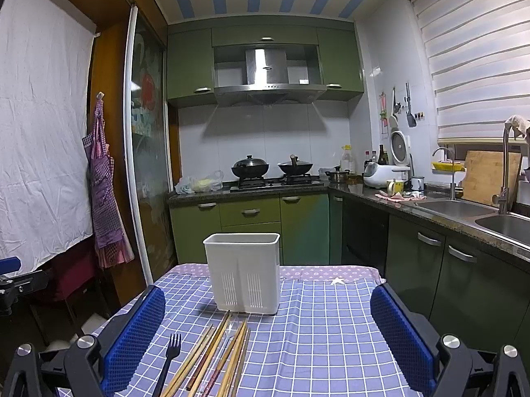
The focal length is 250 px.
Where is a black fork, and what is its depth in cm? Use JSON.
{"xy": [166, 366], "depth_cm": 34.8}
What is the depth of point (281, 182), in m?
2.17
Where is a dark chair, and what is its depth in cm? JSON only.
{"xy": [74, 276], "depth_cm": 118.0}
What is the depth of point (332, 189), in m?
1.88
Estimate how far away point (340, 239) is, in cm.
182.3
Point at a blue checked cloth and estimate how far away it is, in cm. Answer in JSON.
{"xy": [328, 358], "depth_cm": 35.5}
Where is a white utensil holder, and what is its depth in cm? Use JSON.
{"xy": [243, 272], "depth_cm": 48.3}
